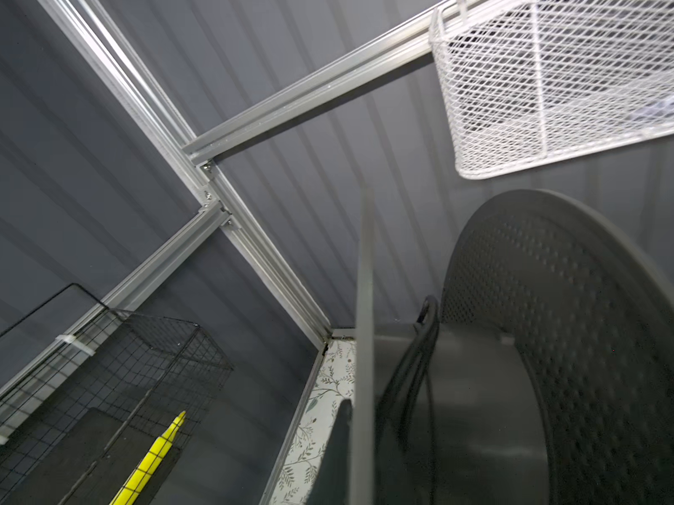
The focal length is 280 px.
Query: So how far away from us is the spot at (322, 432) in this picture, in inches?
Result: About 20.6 in from the camera.
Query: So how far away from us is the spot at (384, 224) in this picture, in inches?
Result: About 18.5 in from the camera.
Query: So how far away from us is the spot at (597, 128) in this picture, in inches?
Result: About 7.2 in from the camera.
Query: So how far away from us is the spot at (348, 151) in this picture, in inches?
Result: About 16.1 in from the camera.
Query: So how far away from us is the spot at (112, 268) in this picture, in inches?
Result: About 16.1 in from the camera.
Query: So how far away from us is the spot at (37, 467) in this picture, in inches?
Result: About 12.7 in from the camera.
